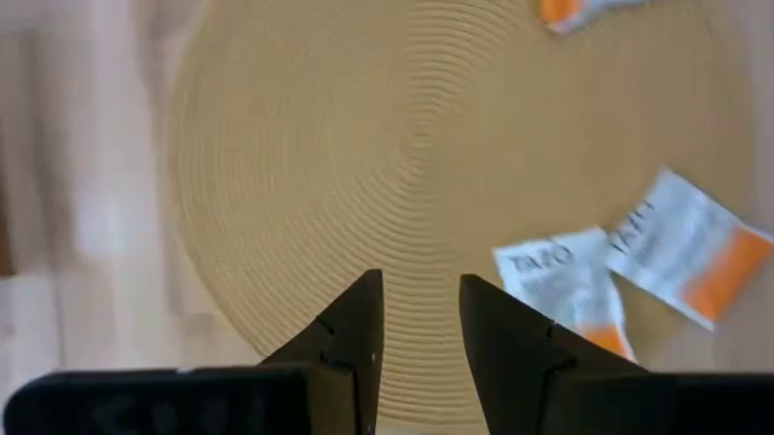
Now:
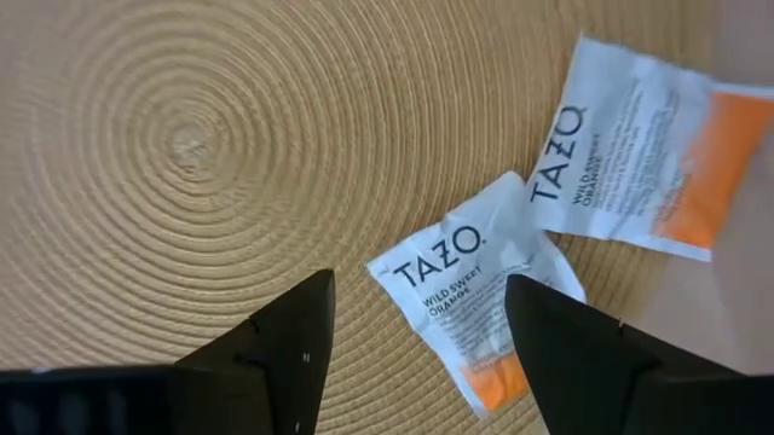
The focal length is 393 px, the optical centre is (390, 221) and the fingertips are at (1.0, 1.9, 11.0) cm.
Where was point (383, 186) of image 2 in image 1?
[520, 208]
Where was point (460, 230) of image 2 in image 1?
[560, 249]
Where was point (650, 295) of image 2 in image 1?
[668, 338]
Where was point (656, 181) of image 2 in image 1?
[688, 264]
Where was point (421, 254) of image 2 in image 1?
[531, 254]
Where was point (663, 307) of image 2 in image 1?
[675, 350]
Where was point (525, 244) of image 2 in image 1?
[596, 273]
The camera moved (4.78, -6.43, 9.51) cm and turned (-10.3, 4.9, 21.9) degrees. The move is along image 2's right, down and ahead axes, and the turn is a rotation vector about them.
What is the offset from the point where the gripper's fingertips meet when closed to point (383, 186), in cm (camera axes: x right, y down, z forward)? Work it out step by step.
Match in image 1: (520, 208)
Lens distortion: small
Without the rotation = (520, 208) rotated by (10.3, -4.9, -21.9) degrees = (460, 97)
Parallax in y = 97 - 186 = -89 px
Pixels from centre = 97 - 221 = -124 px
Depth = (focal length * move down - pixels from centre * move ahead) / parallax = (393 * (-6.43) - (-124) * 9.51) / (-89) = (-2526.99 - (-1179.24)) / (-89) = -1347.75 / (-89) = 15.1 cm
Right of the camera = (x - centre x) * depth / focal length = (383 - 390) * 15.1 / 393 = -0.3 cm
Down from the camera = (y - centre y) * depth / focal length = (186 - 221) * 15.1 / 393 = -1.3 cm
Offset = (right, down, depth) - fingertips = (-0.3, -1.3, 15.1) - (1.0, 1.9, 11.0) = (-1.3, -3.2, 4.1) cm
Between the fingers? no
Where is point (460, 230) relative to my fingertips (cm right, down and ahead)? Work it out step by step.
Match in image 1: (560, 249)
Lens distortion: small
Without the rotation = (560, 249) rotated by (10.3, -4.9, -21.9) degrees = (510, 122)
Parallax in y = 122 - 230 = -108 px
Pixels from centre = 122 - 221 = -99 px
Depth = (focal length * move down - pixels from centre * move ahead) / parallax = (393 * (-6.43) - (-99) * 9.51) / (-108) = (-2526.99 - (-941.49)) / (-108) = -1585.5 / (-108) = 14.7 cm
Right of the camera = (x - centre x) * depth / focal length = (460 - 390) * 14.7 / 393 = 2.6 cm
Down from the camera = (y - centre y) * depth / focal length = (230 - 221) * 14.7 / 393 = 0.3 cm
Offset = (right, down, depth) - fingertips = (2.6, 0.3, 14.7) - (1.0, 1.9, 11.0) = (1.6, -1.6, 3.7) cm
Between the fingers? no
